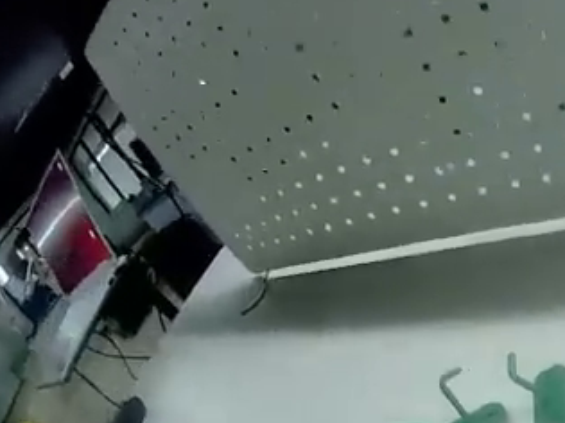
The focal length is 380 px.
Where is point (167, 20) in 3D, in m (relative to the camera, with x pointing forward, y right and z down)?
(0.300, -0.114, -0.168)

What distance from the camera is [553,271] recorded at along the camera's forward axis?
21.2 cm

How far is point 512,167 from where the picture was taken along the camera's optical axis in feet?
0.758

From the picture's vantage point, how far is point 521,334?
195mm

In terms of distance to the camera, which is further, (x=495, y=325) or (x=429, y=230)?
(x=429, y=230)

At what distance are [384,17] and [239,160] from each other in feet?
0.645

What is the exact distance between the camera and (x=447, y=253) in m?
0.303

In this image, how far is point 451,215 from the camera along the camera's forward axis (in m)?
0.285

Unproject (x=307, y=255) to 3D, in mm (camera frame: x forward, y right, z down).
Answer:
(412, 27, 48)

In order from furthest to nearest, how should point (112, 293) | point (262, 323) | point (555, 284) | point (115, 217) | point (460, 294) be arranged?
1. point (115, 217)
2. point (112, 293)
3. point (262, 323)
4. point (460, 294)
5. point (555, 284)

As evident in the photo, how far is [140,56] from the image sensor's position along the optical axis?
0.343 meters

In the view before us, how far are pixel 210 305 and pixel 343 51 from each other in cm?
41.2

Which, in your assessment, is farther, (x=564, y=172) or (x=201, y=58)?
(x=201, y=58)

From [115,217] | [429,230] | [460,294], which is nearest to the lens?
[460,294]

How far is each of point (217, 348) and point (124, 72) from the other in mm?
329

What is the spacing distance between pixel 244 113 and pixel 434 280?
0.217 meters

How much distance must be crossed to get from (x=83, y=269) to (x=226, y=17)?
658 millimetres

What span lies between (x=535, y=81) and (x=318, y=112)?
159 mm

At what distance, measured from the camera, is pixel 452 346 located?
0.739ft

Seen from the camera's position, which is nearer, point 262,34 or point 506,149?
point 506,149

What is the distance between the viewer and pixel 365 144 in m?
0.286

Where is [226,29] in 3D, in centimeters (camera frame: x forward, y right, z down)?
(27.9, -5.4, -14.4)

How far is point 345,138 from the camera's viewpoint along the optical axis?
29.2 centimetres
